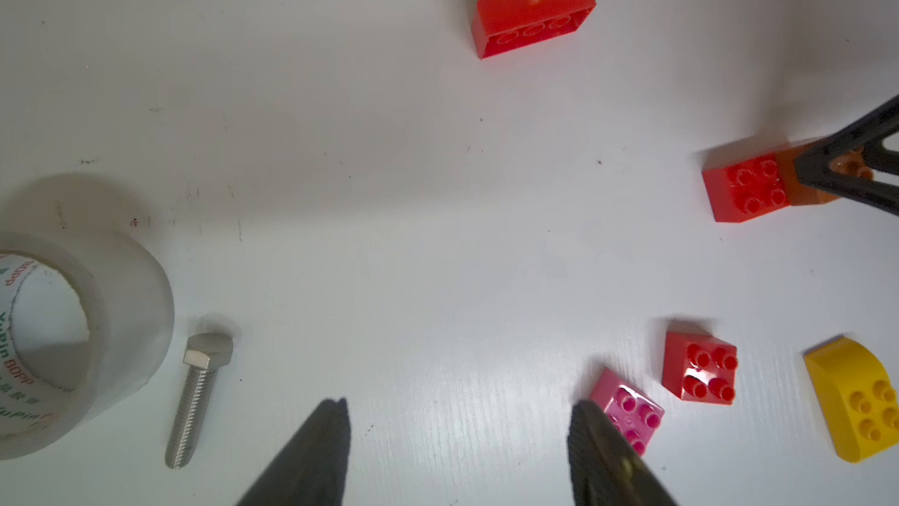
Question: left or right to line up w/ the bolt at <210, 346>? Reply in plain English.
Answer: Left, no doubt.

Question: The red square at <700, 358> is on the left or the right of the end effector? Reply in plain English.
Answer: It's right for the red square at <700, 358>.

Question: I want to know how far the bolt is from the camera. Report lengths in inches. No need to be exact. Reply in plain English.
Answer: Roughly 8 inches from the viewpoint.

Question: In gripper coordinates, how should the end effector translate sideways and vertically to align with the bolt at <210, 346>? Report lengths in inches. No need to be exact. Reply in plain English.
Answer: The gripper should go 5 inches left and 3 inches down.

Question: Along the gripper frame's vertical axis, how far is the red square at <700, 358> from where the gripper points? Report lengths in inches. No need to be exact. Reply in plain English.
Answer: Move the gripper 4 inches down.

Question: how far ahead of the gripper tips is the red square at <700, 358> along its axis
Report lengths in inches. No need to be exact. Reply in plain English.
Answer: Looks like 4 inches.

